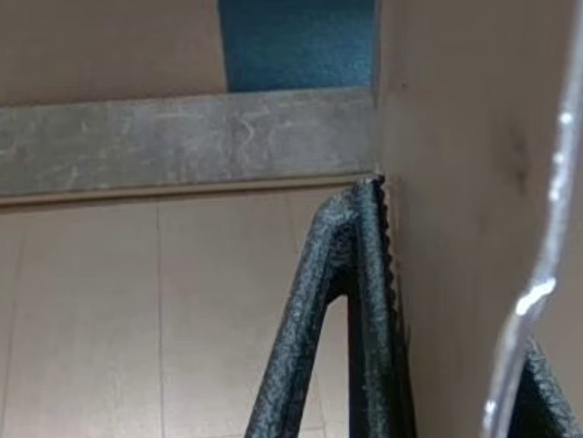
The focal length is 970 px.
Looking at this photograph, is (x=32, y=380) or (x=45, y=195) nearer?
(x=32, y=380)

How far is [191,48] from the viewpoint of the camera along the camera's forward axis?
1733 millimetres

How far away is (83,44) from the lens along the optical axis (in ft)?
5.85

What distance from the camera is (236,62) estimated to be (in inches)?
66.44

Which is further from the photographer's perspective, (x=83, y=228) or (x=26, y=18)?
(x=26, y=18)

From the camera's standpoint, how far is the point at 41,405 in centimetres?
122.8

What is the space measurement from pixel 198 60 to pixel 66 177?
0.34 meters

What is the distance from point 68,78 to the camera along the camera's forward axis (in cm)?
170.5

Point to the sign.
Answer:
(519,177)

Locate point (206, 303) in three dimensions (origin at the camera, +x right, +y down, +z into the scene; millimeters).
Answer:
(-119, 119, 1328)

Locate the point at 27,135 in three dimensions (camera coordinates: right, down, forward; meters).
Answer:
(-0.440, -0.136, 1.613)

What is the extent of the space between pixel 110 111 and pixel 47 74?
164 millimetres

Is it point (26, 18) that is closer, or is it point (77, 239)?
point (77, 239)

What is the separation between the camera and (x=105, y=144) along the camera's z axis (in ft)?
5.19

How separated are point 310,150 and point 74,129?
1.323 feet

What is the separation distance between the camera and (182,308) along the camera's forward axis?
1327 mm

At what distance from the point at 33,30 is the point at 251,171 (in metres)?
0.60

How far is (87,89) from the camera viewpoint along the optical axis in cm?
167.6
